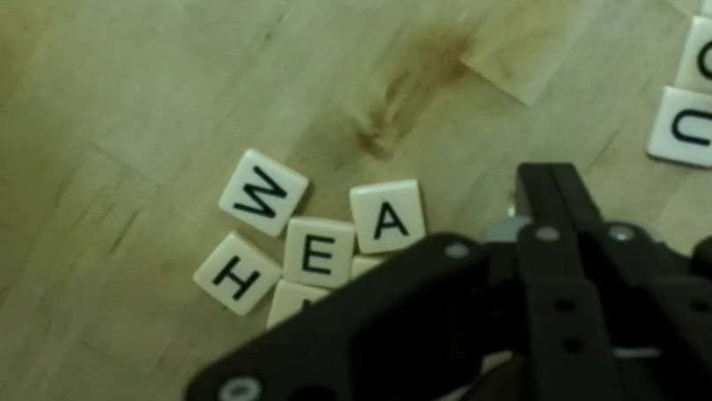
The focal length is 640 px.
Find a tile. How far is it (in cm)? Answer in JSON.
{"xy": [264, 190], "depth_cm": 17.4}
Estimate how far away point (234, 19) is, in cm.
16.6
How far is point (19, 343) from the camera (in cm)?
19.1
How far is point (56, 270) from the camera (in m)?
0.185
